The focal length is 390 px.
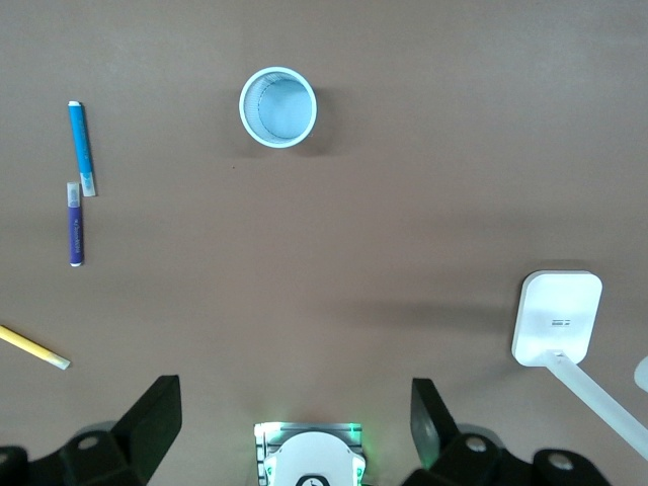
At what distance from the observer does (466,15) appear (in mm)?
504

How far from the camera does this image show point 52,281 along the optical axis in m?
0.629

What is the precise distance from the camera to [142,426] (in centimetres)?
11.7

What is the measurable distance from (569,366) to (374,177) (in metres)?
0.422

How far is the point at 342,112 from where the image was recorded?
0.544 m

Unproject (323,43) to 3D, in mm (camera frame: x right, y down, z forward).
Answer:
(-4, -267, 517)

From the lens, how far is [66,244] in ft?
1.997

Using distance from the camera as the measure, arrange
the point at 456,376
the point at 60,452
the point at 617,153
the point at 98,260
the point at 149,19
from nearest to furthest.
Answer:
1. the point at 60,452
2. the point at 149,19
3. the point at 617,153
4. the point at 98,260
5. the point at 456,376

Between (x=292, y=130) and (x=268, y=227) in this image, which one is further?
(x=268, y=227)

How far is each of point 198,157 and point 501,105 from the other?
43.3 cm

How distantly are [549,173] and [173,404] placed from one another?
0.592 meters

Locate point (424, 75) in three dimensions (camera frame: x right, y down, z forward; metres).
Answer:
(0.133, -0.229, 0.528)

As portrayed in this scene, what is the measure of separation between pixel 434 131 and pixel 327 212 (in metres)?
0.191

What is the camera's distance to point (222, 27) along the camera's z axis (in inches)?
20.17

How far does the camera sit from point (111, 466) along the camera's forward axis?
9.7 centimetres

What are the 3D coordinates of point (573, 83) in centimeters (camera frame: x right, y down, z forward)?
(33.6, -21.9, 52.8)

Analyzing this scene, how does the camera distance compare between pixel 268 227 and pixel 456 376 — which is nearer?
pixel 268 227

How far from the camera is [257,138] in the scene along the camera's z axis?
45.7 centimetres

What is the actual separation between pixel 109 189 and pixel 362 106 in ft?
1.285

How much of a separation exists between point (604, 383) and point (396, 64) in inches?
25.34

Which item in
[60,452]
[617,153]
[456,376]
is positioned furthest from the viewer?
[456,376]

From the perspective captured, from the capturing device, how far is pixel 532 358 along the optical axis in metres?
0.645

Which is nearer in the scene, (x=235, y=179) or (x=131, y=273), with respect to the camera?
(x=235, y=179)
